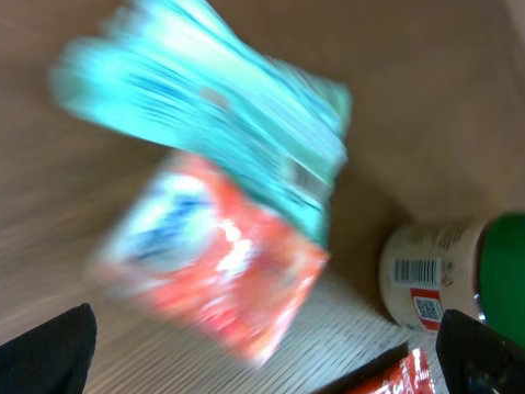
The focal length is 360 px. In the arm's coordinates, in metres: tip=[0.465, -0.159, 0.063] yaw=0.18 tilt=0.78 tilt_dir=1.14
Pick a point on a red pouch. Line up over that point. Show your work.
Red pouch: at (205, 257)
Spot straight below the gripper: (204, 306)
Gap right in the image ≈ -0.001 m
Gap up in the image ≈ 0.018 m
Image right, in the arm's axes = (cos(yaw), sin(yaw)) = (cos(0.18), sin(0.18)) = (0.984, 0.179)
Image up, in the arm's axes = (-sin(yaw), cos(yaw)) = (-0.179, 0.984)
Move = gap right · image right + gap up · image up = -0.001 · (0.984, 0.179) + 0.018 · (-0.179, 0.984) = (-0.004, 0.018) m
Target = tip + move = (0.465, -0.159) + (-0.004, 0.018) = (0.461, -0.141) m
Distance to move = √((-0.004)² + 0.018²) = 0.018 m
Lined up before moving (within 0.02 m)? 0.018 < 0.02, so yes
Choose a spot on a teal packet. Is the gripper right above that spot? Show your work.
Teal packet: at (166, 80)
Spot straight below the gripper: (204, 306)
Gap right in the image ≈ -0.021 m
Gap up in the image ≈ 0.084 m
Image right, in the arm's axes = (cos(yaw), sin(yaw)) = (cos(0.18), sin(0.18)) = (0.984, 0.179)
Image up, in the arm's axes = (-sin(yaw), cos(yaw)) = (-0.179, 0.984)
Move = gap right · image right + gap up · image up = -0.021 · (0.984, 0.179) + 0.084 · (-0.179, 0.984) = (-0.036, 0.079) m
Target = tip + move = (0.465, -0.159) + (-0.036, 0.079) = (0.429, -0.080) m
Distance to move = √((-0.036)² + 0.079²) = 0.087 m
Lined up (within 0.02 m)? 0.087 ≥ 0.02, so no
